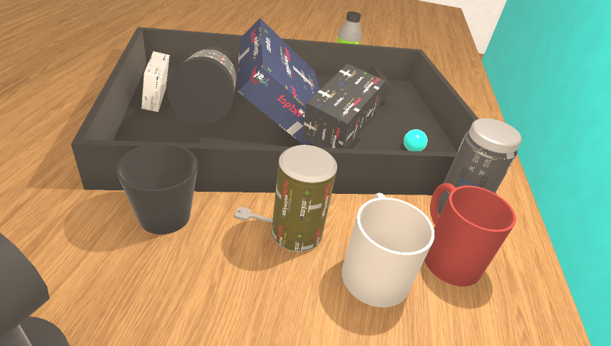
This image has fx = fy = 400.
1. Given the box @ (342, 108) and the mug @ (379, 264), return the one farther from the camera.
the box
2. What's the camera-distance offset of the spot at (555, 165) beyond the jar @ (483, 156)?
0.391 meters
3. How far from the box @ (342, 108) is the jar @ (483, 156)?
0.194 meters
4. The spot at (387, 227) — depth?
0.490 meters
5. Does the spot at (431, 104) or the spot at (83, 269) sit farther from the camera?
the spot at (431, 104)
